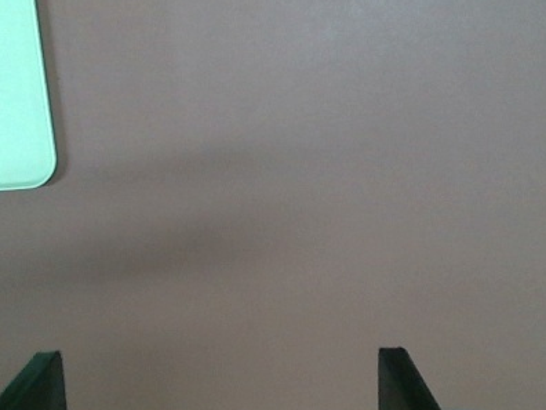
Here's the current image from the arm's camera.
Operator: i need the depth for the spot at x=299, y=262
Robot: roughly 62.5 cm
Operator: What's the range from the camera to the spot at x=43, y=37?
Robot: roughly 56.6 cm
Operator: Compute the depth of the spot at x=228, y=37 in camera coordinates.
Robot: roughly 56.5 cm
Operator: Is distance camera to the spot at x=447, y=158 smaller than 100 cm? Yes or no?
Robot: yes
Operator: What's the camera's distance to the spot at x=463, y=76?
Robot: roughly 57.4 cm
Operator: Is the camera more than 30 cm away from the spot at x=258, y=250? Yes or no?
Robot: yes
